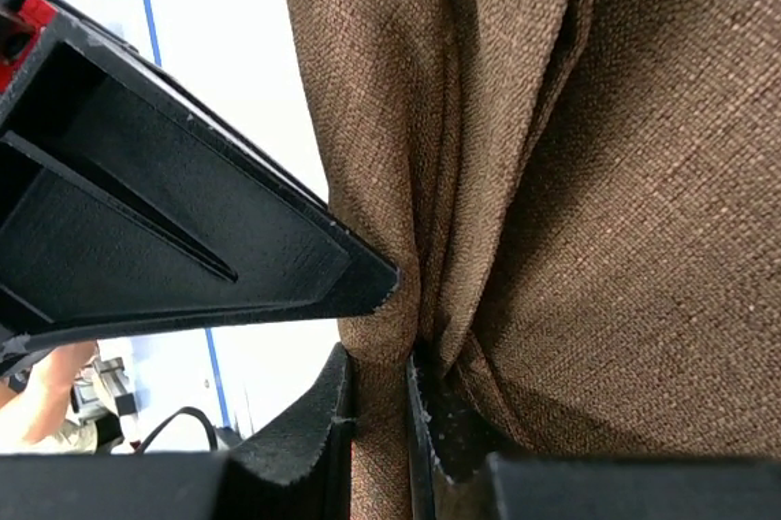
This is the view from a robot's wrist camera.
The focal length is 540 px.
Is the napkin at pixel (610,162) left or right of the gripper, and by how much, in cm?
Approximately 4.1 cm to the right.
